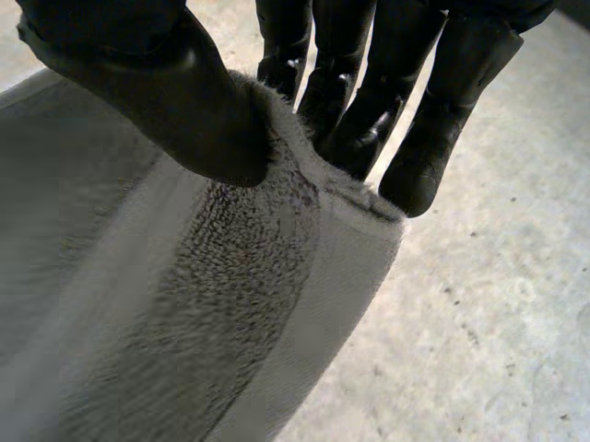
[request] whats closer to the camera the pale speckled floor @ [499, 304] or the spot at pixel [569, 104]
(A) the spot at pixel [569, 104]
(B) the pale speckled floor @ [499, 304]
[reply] B
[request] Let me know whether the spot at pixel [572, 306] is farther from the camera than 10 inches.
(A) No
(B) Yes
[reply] B
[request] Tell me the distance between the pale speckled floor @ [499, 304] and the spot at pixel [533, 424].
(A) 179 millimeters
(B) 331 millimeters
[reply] A
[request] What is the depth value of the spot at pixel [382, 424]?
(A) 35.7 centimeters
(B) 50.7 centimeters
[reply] B
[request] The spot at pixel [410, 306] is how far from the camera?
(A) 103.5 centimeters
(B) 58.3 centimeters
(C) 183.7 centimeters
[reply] B
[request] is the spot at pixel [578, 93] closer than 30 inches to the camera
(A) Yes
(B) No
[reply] B
